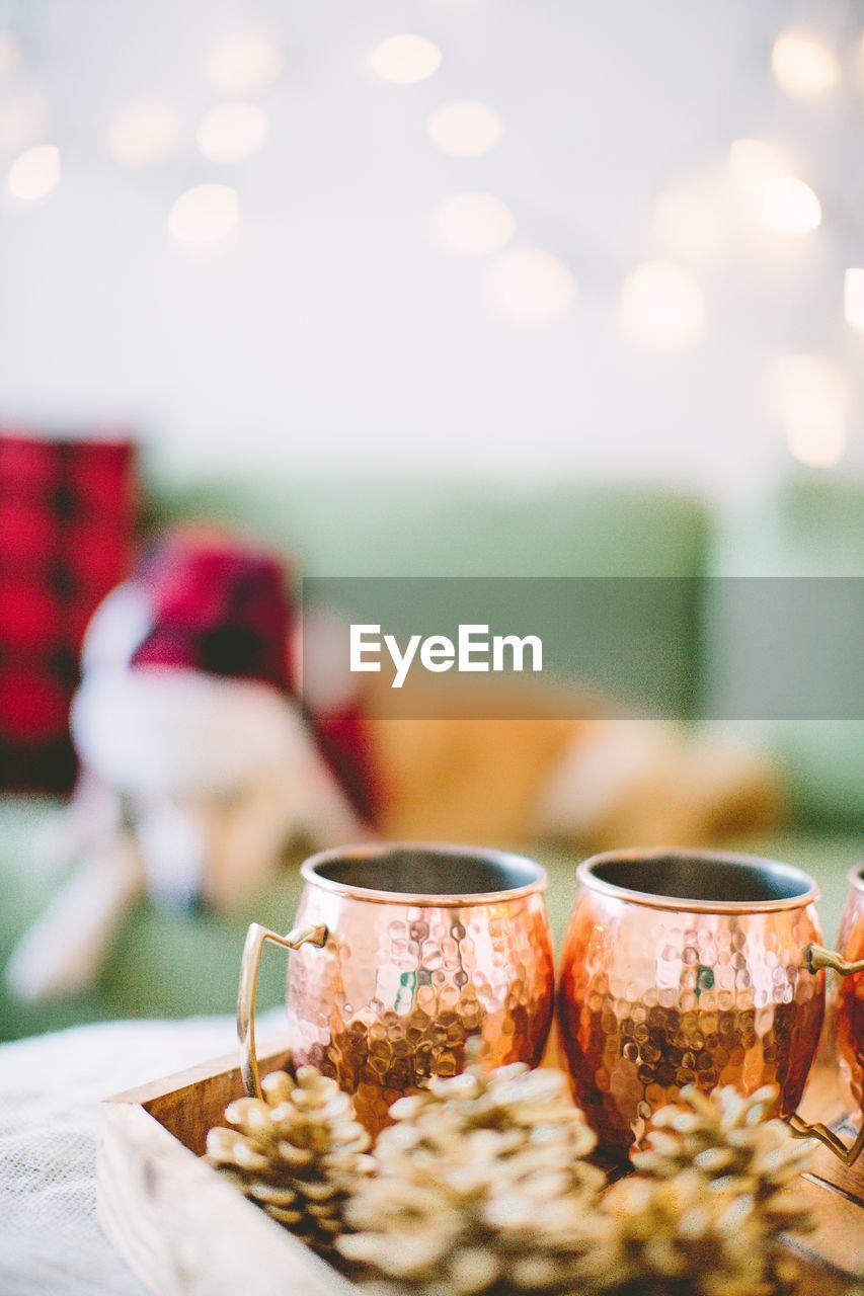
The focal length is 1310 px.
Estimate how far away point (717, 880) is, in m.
0.48
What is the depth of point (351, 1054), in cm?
43.7
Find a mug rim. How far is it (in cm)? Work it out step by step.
Position in the image: (421, 896)
Edge pixels: (300, 870), (546, 878)
Apparent span = √((546 - 300)² + (878 - 870)²) = 246 px
Physical span ≈ 8.5 cm
Distance = focal length · physical span / apparent span = 1310 · 8.5 / 246 = 45.3 cm
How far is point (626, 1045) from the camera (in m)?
0.43
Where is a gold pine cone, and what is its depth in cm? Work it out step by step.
Position in the image: (295, 1152)
Edge pixels: (263, 1079), (331, 1247)
Apparent span = √((331 - 263)² + (1247 - 1079)²) = 181 px
Physical span ≈ 5.8 cm
Distance = focal length · physical span / apparent span = 1310 · 5.8 / 181 = 42.0 cm
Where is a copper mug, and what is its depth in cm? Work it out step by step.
Position in the image: (691, 985)
Edge pixels: (578, 1105), (797, 869)
Apparent span = √((797 - 578)² + (1105 - 869)²) = 322 px
Physical span ≈ 10.6 cm
Distance = focal length · physical span / apparent span = 1310 · 10.6 / 322 = 43.1 cm
